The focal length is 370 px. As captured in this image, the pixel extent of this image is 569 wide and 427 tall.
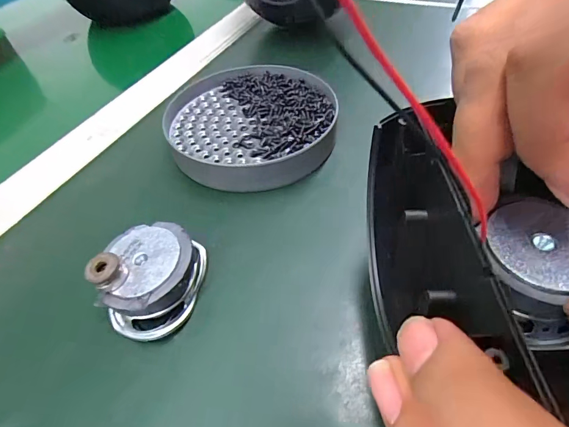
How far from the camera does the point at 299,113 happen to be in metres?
0.244

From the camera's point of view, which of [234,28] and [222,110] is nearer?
[222,110]

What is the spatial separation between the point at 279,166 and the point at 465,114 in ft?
0.352

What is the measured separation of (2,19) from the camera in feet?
1.806

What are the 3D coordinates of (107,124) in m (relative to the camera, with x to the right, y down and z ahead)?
(-0.133, -0.066, 0.277)

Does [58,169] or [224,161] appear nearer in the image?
[224,161]

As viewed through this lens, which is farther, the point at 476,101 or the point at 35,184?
the point at 35,184

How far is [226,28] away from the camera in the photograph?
37.1cm

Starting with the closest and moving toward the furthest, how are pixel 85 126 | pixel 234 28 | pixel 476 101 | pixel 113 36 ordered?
pixel 476 101 < pixel 85 126 < pixel 234 28 < pixel 113 36

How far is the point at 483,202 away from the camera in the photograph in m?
0.124

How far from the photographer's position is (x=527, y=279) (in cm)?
11.4

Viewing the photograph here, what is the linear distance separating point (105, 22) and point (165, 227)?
0.356 m

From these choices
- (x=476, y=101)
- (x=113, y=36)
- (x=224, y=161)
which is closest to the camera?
(x=476, y=101)

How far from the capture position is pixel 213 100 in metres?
0.270

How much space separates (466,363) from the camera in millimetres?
69

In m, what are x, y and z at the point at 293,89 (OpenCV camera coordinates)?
(0.007, -0.089, 0.265)

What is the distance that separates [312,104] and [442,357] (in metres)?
0.206

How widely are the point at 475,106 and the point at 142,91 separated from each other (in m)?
0.268

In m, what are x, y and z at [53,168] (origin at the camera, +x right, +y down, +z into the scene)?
(-0.155, -0.030, 0.249)

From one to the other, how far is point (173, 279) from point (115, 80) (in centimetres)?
40.8

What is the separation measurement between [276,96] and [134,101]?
0.396 feet

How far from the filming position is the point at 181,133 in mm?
248

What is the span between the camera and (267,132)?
23.6 centimetres
